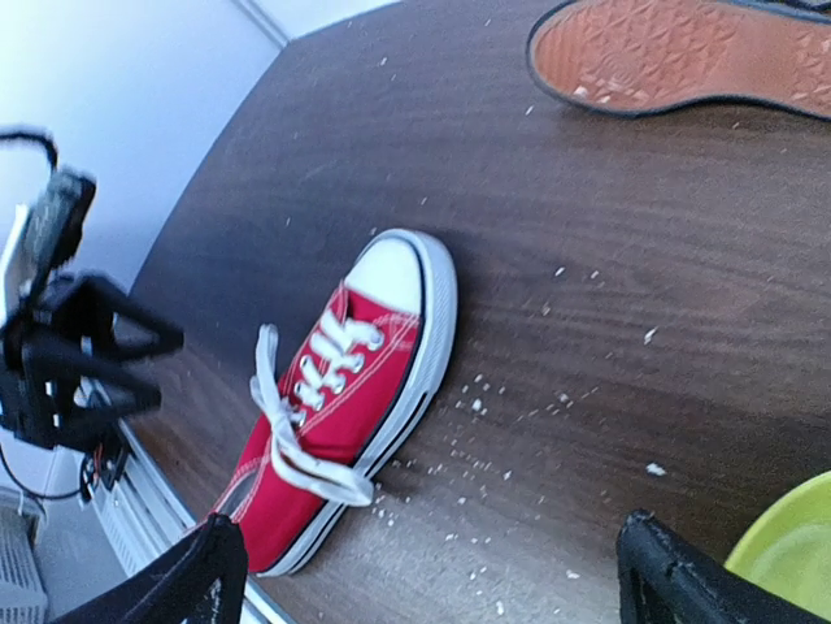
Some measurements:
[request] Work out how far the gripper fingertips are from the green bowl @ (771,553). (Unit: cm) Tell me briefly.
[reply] Roughly 14.4 cm.
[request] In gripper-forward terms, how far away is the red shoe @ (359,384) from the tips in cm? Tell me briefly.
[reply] Something like 13.6 cm.
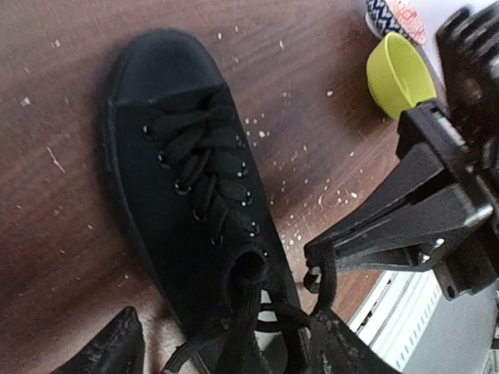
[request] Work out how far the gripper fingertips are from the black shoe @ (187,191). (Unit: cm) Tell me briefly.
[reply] Roughly 7.4 cm.
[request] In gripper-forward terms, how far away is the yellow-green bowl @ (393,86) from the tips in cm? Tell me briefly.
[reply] Something like 22.1 cm.
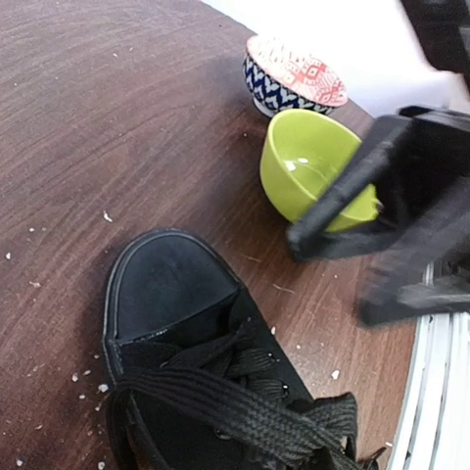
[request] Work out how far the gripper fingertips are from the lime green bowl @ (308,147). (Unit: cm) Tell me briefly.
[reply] Roughly 23.4 cm.
